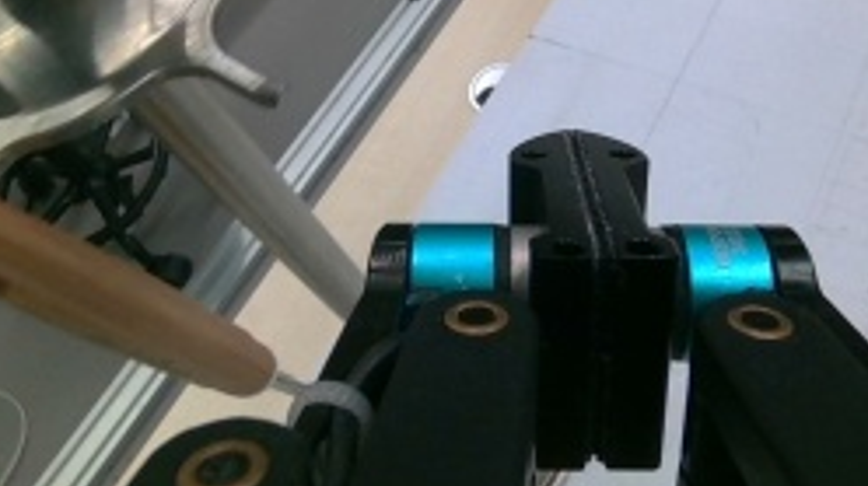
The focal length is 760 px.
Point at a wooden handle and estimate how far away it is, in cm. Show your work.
Location: (29, 263)
Edge pixels: (57, 322), (93, 247)
Size in the image = √((93 − 57)² + (322 − 247)²) = 83 px
Real size ≈ 1.6 cm
Depth = focal length × real size ÷ size in the image = 760 × 1.6 ÷ 83 = 14.7 cm
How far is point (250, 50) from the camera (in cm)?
158.2
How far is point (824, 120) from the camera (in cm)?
55.1
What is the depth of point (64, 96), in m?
0.14
